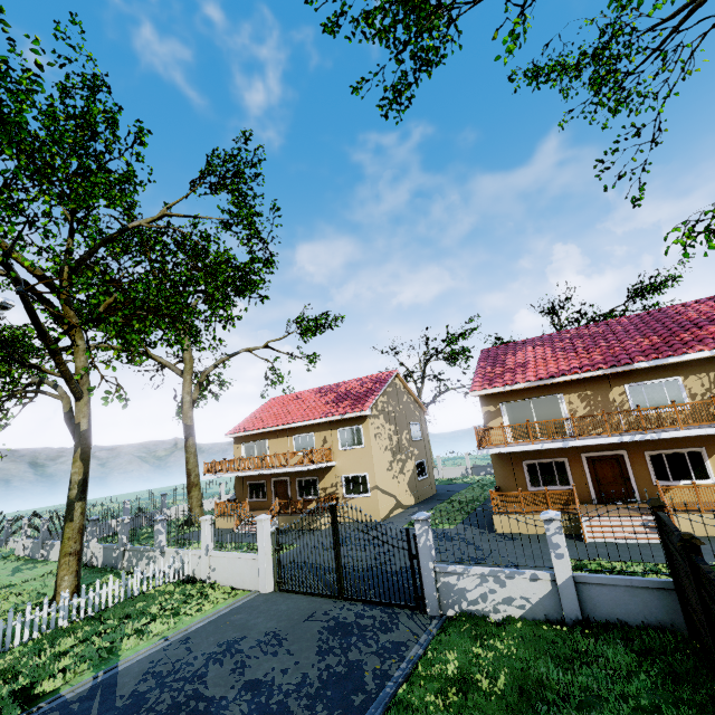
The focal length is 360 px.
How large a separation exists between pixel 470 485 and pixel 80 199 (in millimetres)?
32737

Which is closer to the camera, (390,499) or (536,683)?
(536,683)

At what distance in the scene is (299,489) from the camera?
25297 mm

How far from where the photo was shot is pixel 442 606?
9680mm

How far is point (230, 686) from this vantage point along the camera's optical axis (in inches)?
300

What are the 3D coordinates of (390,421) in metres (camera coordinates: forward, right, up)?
(25.80, 2.38, -4.64)

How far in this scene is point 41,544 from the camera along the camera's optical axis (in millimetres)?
22453

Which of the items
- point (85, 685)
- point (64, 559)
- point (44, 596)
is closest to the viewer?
point (85, 685)

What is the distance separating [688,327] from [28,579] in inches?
1341

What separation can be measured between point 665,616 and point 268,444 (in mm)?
24028

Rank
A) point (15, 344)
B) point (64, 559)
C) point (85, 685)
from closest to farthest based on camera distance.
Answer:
point (85, 685)
point (64, 559)
point (15, 344)

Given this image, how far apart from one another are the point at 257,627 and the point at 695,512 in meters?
15.8

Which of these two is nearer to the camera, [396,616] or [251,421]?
[396,616]

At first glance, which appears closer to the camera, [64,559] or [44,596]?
[64,559]

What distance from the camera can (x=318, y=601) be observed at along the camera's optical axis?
11.3 meters

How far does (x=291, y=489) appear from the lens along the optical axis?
25688 millimetres

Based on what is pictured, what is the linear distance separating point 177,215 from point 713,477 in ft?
88.1

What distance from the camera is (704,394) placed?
15.0 m

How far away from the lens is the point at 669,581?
7410 mm

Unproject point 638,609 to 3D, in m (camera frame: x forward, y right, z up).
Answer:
(7.62, 5.99, -5.37)

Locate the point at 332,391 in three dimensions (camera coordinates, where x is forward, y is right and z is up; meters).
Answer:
(28.72, -2.02, -2.74)

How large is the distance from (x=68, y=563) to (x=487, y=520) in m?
18.7

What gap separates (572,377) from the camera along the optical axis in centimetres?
1700
